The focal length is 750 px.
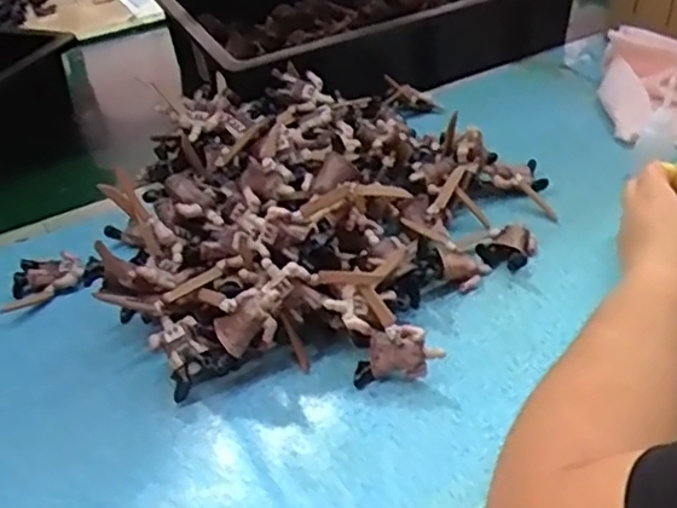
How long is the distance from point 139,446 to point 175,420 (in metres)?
0.028

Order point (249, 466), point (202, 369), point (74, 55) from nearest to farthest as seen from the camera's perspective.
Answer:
point (249, 466) → point (202, 369) → point (74, 55)

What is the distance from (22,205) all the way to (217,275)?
343mm

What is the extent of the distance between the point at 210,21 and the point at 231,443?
64.3 centimetres

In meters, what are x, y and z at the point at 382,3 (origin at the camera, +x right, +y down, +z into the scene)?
(0.058, -0.328, 0.983)

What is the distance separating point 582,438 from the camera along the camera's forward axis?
0.374m

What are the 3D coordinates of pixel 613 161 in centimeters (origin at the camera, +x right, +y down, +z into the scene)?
(25.7, -8.6, 69.8)

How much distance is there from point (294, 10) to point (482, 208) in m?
0.426

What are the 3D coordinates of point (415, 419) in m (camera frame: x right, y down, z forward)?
(0.050, 0.107, 0.487)

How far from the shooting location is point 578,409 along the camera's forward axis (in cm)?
39.3

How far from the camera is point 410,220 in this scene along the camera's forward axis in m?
0.612

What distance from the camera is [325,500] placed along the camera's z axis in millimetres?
441

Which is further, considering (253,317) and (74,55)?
(74,55)

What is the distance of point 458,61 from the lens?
0.804 metres

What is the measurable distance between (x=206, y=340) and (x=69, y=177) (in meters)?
0.324

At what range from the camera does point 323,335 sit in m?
0.549

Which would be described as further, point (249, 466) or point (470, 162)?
point (470, 162)

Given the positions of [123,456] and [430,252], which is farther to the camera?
[430,252]

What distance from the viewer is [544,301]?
56.3cm

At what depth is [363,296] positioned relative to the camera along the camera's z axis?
1.665 feet

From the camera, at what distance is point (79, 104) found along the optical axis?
134.7 centimetres

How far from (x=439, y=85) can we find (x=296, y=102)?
212 mm

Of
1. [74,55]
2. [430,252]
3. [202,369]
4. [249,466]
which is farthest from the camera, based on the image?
[74,55]
